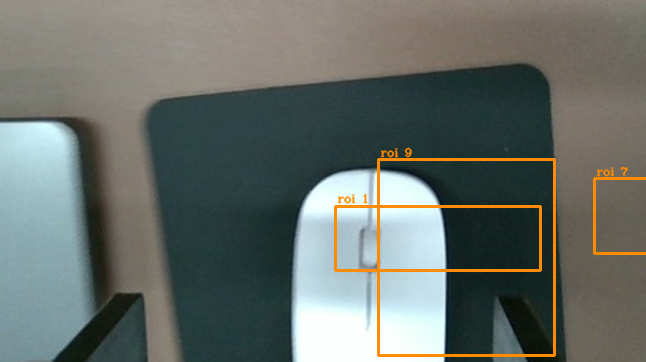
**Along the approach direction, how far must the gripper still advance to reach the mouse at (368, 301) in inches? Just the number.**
2.6

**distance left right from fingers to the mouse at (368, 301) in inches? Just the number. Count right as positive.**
0.6

